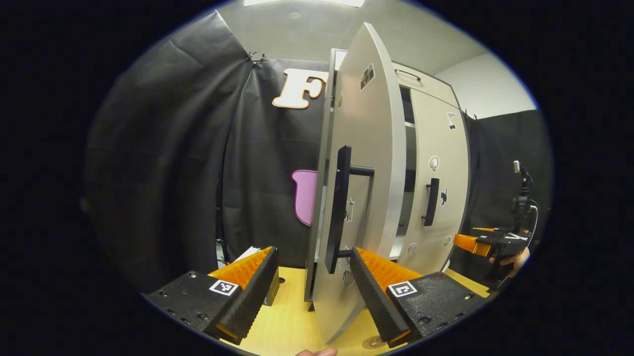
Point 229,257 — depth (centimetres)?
That's 64.4 centimetres.
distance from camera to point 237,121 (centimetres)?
Maybe 64.8 centimetres.
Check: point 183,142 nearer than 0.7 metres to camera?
Yes.
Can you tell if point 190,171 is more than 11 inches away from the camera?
Yes.
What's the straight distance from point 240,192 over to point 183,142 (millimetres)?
They're about 370 millimetres apart.
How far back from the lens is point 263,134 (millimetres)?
702 millimetres from the camera.
